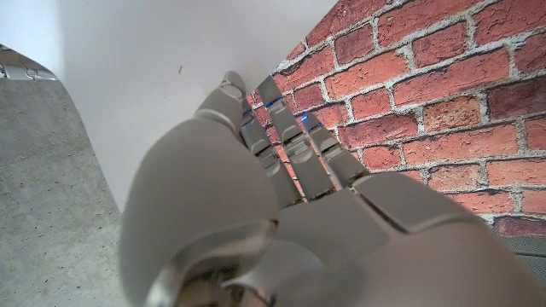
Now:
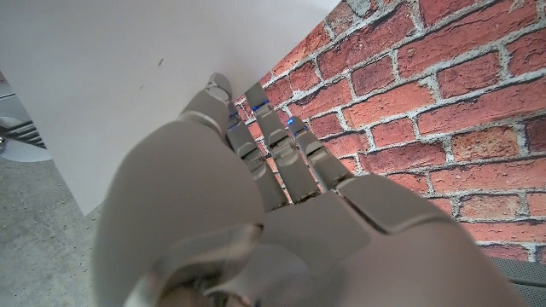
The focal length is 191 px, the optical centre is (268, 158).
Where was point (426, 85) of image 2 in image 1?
[403, 54]
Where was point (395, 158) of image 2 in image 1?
[372, 130]
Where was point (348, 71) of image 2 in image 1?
[332, 38]
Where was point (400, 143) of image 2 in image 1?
[377, 115]
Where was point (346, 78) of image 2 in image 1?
[330, 46]
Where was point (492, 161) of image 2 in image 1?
[458, 130]
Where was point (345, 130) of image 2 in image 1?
[327, 102]
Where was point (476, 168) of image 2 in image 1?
[444, 138]
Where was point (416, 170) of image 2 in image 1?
[391, 143]
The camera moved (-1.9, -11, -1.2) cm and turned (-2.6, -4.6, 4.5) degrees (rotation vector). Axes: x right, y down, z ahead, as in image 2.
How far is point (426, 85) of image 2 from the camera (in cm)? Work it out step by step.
In image 1: (403, 54)
Lens distortion: small, but non-square pixels can throw off triangulation
Depth by eye ~ 39.1 cm
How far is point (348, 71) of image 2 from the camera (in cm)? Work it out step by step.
In image 1: (332, 38)
Lens distortion: small, but non-square pixels can throw off triangulation
Depth by eye ~ 44.3 cm
